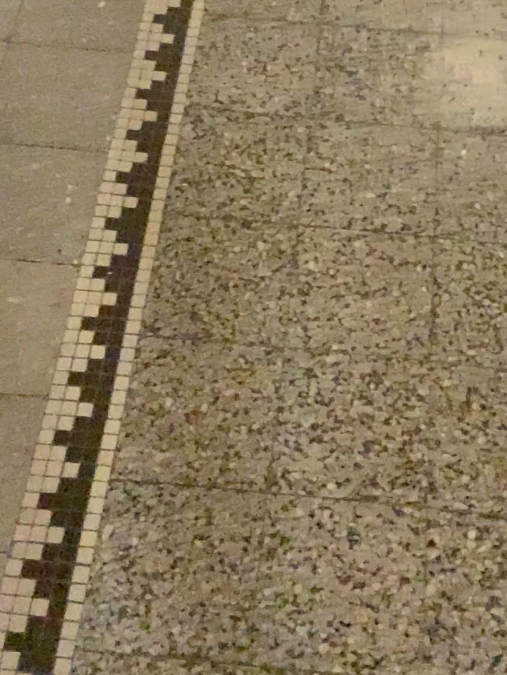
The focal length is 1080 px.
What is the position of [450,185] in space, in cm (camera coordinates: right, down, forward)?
(30, -23, 161)

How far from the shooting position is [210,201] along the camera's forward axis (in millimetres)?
1601

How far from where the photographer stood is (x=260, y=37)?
1.75 metres

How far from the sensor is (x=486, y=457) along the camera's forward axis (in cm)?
141

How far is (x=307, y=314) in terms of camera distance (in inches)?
59.4

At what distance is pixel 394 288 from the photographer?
1526 mm

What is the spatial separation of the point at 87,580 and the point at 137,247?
18.4 inches

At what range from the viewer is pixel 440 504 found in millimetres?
1386

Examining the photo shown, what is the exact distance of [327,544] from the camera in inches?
53.8

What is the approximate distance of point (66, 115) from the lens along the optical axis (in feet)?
5.51

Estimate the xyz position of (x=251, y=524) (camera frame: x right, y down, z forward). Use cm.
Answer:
(0, 23, 138)

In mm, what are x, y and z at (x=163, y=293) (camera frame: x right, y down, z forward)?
(-126, -62, 1534)

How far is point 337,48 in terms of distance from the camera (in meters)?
1.73
